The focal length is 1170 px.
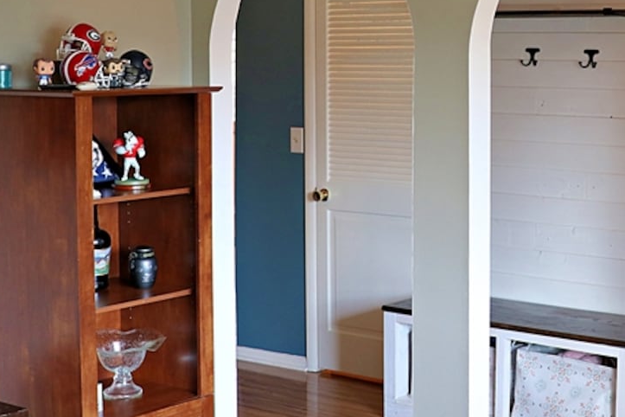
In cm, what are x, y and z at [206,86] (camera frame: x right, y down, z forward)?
(-38, -44, 428)

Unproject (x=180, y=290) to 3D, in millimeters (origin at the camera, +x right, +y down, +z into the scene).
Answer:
(-455, 282, 4181)

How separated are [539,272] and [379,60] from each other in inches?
51.9

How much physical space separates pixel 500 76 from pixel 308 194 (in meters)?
1.27

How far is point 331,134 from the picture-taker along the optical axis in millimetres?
5855

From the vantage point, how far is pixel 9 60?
13.3 feet

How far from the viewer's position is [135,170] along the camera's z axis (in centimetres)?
407

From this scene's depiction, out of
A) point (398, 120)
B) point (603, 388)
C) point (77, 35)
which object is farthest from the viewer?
point (398, 120)

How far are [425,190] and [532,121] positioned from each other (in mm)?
1320

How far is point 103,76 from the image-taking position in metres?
3.90

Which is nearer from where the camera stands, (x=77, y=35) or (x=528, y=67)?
(x=77, y=35)

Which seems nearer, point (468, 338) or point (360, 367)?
point (468, 338)

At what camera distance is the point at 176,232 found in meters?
4.21

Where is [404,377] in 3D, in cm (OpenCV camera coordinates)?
(41, 75, 525)

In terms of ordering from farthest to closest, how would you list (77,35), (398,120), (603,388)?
(398,120), (603,388), (77,35)

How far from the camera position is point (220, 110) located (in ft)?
15.1

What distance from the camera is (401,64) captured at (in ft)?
18.3

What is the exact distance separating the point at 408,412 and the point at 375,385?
617 millimetres

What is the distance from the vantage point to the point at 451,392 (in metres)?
3.99

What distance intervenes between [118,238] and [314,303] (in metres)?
1.82

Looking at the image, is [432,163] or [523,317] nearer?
[432,163]

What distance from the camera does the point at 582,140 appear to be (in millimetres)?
4946

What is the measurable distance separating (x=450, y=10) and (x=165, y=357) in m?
1.60
